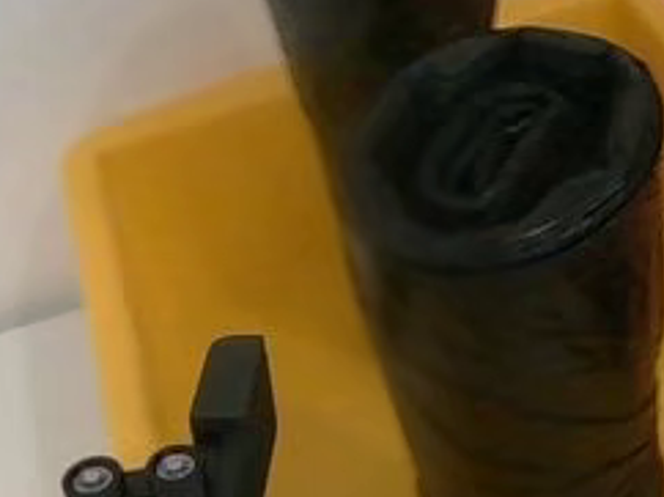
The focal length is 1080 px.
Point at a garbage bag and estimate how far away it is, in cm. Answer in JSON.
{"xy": [519, 303], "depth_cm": 13.4}
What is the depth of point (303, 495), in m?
0.294
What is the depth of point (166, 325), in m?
0.310
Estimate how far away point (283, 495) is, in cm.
29.4
